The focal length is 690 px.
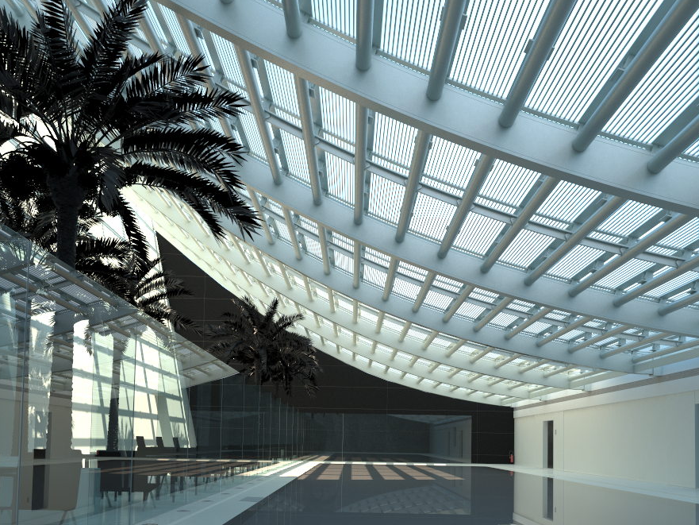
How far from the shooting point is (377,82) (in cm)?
923

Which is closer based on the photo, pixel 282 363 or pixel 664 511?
pixel 664 511

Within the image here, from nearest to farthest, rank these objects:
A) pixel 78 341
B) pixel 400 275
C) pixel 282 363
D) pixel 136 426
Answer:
pixel 78 341, pixel 136 426, pixel 400 275, pixel 282 363

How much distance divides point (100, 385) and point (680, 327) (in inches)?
477

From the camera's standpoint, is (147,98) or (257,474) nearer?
(147,98)

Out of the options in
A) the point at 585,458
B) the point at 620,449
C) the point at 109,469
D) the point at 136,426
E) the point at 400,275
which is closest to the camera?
the point at 109,469

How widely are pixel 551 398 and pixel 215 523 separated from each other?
25.3 meters

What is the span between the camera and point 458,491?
51.1ft

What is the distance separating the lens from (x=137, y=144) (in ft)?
31.4

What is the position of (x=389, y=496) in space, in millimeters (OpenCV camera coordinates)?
(833, 4734, 13564)

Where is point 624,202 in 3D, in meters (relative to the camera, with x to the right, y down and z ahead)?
(3.80, -0.80, 9.93)

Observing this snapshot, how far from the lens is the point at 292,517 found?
9.49 m

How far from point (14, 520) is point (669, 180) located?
320 inches

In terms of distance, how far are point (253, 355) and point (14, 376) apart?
2256 cm

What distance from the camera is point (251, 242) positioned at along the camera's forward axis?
21.4 m

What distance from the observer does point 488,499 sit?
1341 cm

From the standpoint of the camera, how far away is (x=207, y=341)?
39.5 meters

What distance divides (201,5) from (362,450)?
30.3m

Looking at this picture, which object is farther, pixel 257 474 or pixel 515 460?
pixel 515 460

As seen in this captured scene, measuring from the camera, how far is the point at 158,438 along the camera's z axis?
920 cm

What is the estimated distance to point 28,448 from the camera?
216 inches

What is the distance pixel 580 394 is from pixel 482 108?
2102 cm

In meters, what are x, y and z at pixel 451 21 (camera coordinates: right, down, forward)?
(1.02, -2.37, 7.62)
